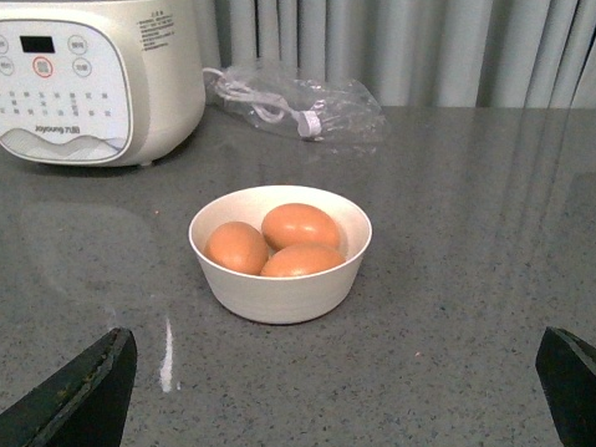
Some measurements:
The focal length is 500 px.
Operator: The cream blender at pixel (81,44) is to the right of the end effector, true?
Robot: No.
Operator: What side-to-side motion aligns the claw with the round white bowl at pixel (281,287)?
Robot: 0.5 inches left.
Operator: How far does the TCP still need to travel forward to reach the level of the round white bowl at pixel (281,287)?
Robot: 5.9 inches.
